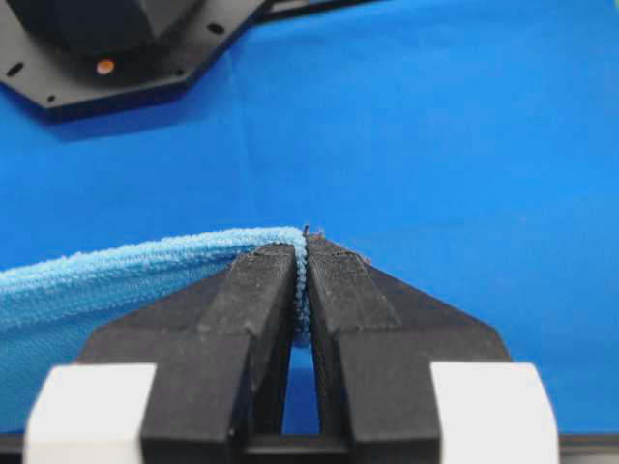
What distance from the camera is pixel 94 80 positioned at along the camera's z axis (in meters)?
0.29

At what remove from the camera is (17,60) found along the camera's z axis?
0.998 ft

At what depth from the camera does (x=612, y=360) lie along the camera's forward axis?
90 mm

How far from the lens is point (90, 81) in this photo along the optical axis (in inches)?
11.52
